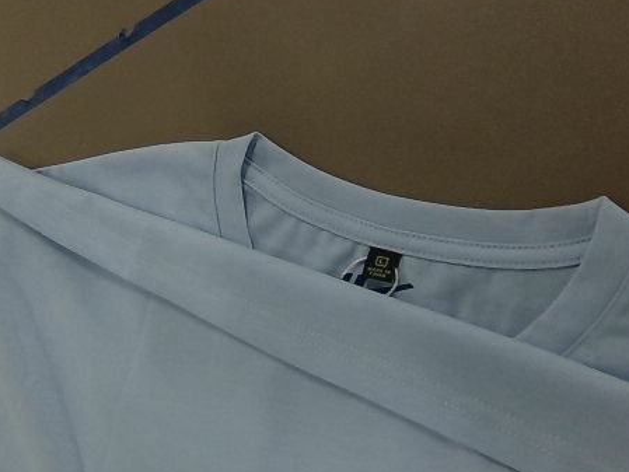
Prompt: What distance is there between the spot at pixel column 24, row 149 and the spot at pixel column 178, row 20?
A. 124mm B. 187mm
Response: A. 124mm

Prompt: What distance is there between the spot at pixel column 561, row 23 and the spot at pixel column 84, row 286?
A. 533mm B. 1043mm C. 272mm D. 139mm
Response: C. 272mm

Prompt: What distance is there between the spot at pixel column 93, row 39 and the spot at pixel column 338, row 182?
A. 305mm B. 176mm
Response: B. 176mm

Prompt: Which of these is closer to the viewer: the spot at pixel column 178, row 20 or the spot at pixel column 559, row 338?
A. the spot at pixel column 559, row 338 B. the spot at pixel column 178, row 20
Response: A. the spot at pixel column 559, row 338

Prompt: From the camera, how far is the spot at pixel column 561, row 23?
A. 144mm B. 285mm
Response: B. 285mm

